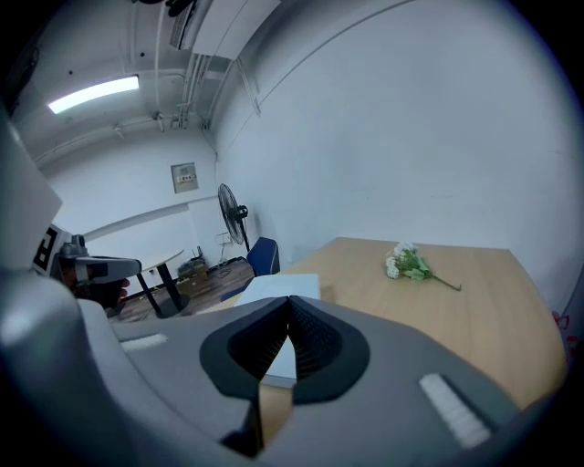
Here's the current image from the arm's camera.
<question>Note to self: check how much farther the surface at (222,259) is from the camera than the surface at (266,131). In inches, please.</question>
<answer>59.2 inches</answer>
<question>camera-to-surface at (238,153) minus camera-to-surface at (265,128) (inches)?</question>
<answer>20.8 inches</answer>
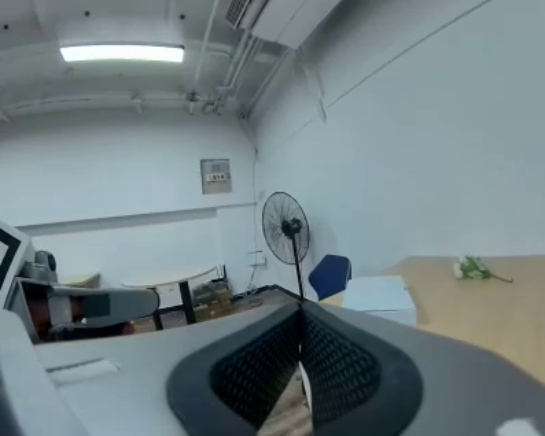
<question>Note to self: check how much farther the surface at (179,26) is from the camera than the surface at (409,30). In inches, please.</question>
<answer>29.3 inches</answer>
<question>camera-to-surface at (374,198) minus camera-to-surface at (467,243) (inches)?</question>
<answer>22.5 inches</answer>
